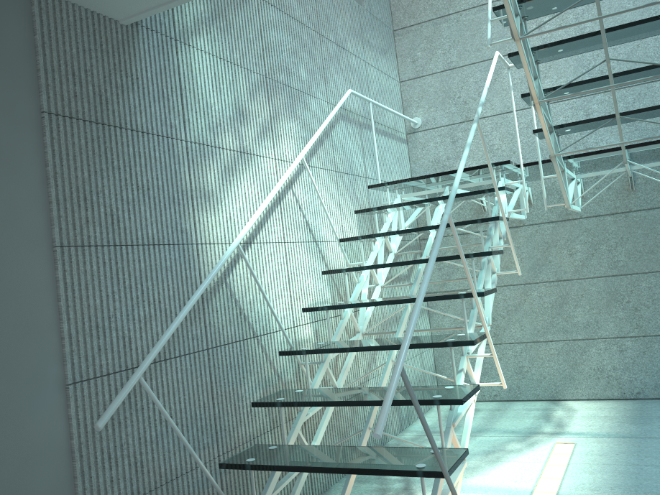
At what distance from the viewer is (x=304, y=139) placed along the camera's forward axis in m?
3.34

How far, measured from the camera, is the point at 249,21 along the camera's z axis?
9.79 ft

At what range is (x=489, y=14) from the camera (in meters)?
2.73

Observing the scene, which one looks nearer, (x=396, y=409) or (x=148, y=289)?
(x=148, y=289)

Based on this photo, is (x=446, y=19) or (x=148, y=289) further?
(x=446, y=19)

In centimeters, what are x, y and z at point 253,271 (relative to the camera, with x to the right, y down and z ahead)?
(-31, 10, 260)

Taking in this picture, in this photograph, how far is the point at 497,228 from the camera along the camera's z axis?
129 inches

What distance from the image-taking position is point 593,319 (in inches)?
167

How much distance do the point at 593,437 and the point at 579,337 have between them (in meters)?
0.97

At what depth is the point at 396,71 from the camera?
4797 mm

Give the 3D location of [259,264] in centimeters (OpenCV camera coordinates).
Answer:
(-31, 8, 283)

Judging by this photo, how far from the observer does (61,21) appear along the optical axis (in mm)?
1993

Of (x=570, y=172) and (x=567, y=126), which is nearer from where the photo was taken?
(x=567, y=126)

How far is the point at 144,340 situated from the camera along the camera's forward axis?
214 centimetres

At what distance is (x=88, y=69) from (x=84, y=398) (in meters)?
1.04

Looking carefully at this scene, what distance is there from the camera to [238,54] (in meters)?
2.87

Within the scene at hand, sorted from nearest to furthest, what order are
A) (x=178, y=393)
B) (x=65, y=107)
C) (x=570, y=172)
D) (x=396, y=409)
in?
(x=65, y=107), (x=178, y=393), (x=570, y=172), (x=396, y=409)

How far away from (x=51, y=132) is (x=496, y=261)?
2.16 meters

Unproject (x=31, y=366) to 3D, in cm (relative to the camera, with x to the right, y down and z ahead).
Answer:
(-83, 33, 177)

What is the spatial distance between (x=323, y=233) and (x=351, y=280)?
1.24 feet

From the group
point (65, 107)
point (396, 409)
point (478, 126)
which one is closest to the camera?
point (65, 107)

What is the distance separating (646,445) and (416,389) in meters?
1.62

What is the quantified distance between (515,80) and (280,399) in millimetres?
3051
